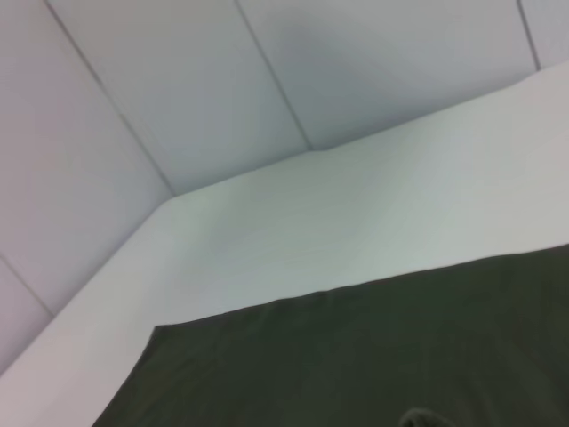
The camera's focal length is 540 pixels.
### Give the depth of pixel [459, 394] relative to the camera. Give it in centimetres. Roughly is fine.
39 centimetres.

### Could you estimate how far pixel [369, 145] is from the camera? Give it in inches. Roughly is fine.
35 inches.

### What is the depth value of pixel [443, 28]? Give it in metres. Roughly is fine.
0.82 metres.

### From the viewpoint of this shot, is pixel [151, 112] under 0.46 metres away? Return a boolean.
False

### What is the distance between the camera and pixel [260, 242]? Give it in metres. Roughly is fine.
0.78 metres.

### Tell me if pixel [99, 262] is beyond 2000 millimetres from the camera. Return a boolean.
False

